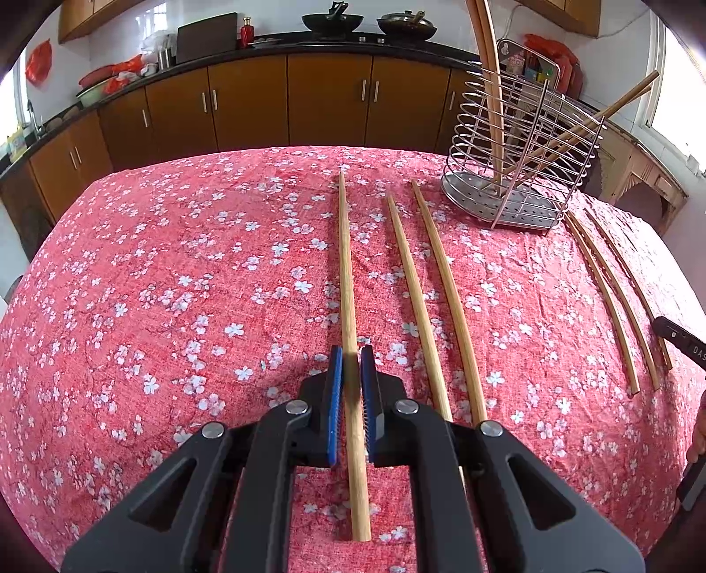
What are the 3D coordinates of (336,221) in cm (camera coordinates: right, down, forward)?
(-1.1, -4.7, 19.6)

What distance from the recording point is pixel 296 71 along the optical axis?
896mm

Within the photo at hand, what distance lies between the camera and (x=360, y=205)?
0.21 metres

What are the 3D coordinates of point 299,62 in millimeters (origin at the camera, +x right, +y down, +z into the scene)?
(-226, -967, 862)

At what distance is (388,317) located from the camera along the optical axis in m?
0.15

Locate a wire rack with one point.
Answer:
(521, 167)

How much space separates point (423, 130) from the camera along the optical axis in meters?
1.17

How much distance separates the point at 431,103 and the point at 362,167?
1162 millimetres

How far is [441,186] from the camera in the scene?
0.25 metres

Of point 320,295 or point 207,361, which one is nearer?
point 207,361

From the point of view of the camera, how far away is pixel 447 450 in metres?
0.06

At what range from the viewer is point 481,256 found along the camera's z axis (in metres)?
0.19

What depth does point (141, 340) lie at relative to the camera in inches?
4.76

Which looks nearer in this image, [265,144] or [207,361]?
[207,361]

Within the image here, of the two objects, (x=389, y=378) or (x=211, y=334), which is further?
(x=211, y=334)

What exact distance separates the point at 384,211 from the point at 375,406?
165 mm

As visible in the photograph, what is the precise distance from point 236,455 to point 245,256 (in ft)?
0.44

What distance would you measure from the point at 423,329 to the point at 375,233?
0.08 metres

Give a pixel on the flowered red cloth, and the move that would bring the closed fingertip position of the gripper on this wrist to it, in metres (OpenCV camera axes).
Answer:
(177, 286), offset (-0.111, -0.035, 0.017)
